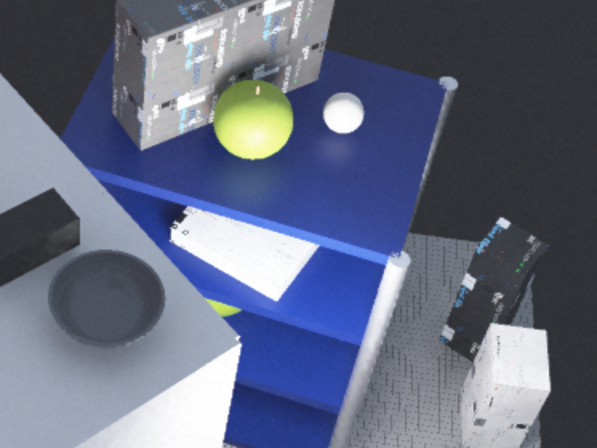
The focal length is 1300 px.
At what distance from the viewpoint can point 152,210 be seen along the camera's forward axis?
1489mm

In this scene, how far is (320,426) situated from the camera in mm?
1688

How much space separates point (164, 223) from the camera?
1.480 m

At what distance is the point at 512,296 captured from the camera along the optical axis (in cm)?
166.9

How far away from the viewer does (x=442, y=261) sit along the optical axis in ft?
6.249

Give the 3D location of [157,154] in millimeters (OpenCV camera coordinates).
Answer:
(-147, -73, 1346)

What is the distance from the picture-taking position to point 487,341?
165.6 cm

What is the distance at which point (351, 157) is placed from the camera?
1381 mm

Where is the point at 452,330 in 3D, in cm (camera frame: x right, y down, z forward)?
(20.7, 14.4, 178.4)

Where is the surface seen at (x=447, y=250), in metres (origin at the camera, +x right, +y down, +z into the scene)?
(0.216, 0.038, 1.919)

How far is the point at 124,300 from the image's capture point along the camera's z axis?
42.82 inches

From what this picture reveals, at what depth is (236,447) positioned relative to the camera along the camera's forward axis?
166.8cm
